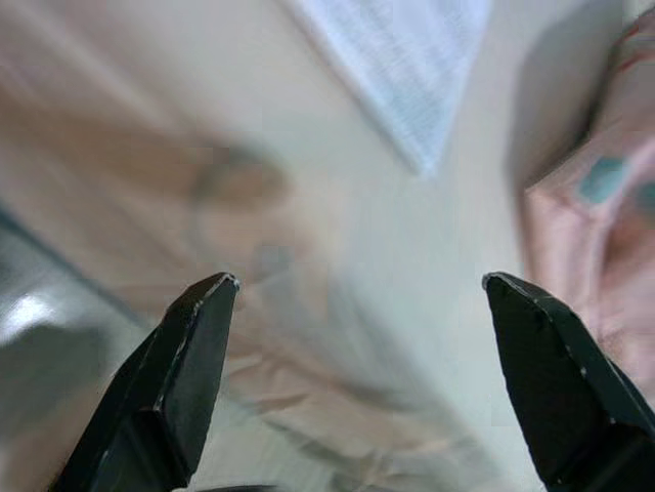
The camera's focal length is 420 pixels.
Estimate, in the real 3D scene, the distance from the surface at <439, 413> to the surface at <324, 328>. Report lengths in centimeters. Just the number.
11.5

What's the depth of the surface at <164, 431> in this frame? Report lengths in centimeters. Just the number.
7.0

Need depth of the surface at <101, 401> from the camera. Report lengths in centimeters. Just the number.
6.9

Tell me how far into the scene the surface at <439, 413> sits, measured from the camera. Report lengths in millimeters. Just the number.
268

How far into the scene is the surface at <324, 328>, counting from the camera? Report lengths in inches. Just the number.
8.2

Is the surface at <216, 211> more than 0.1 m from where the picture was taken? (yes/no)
yes

